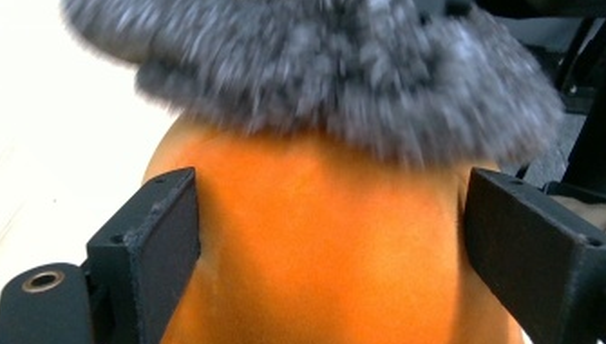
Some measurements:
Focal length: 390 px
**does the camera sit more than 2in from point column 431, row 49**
yes

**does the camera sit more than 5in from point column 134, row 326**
no

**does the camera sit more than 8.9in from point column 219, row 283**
no

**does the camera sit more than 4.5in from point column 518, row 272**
no

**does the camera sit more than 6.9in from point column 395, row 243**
no

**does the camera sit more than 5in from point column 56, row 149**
yes

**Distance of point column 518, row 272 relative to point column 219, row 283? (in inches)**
2.5in

